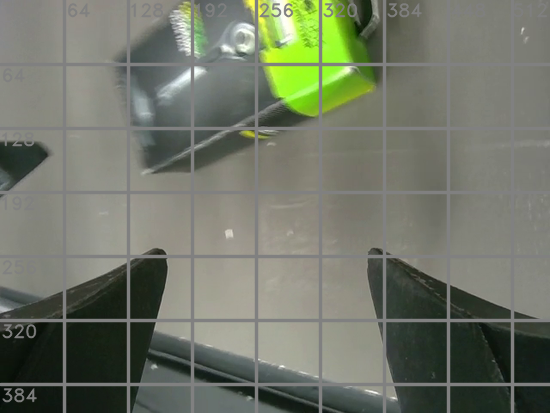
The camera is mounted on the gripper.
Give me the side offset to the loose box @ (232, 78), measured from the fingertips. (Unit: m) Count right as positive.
-0.023
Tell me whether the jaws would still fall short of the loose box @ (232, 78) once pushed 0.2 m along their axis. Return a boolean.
false
